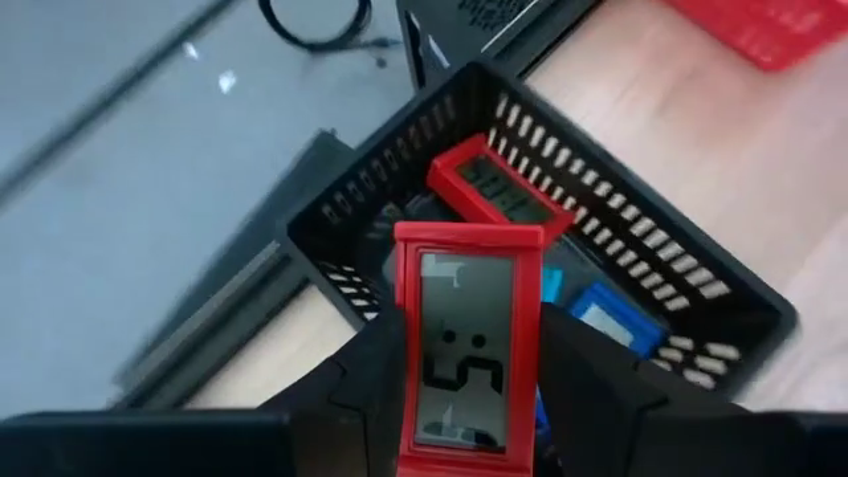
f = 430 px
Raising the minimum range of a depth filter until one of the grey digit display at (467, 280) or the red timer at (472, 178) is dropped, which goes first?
The grey digit display
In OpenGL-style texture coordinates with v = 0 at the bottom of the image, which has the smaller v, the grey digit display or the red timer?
The grey digit display
